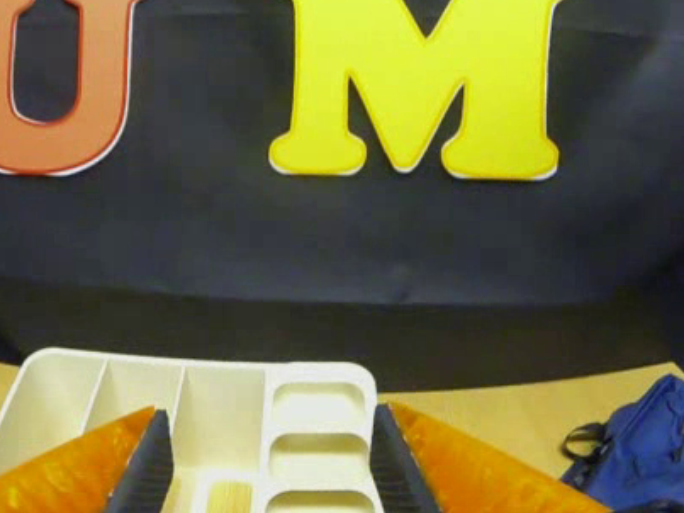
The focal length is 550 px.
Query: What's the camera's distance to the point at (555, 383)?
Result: 0.702 m
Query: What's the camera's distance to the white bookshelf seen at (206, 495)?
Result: 0.505 m
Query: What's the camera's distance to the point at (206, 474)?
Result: 0.529 m
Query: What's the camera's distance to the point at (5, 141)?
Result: 0.534 m
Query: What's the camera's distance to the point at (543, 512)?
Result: 0.089 m
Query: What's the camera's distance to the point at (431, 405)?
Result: 0.671 m
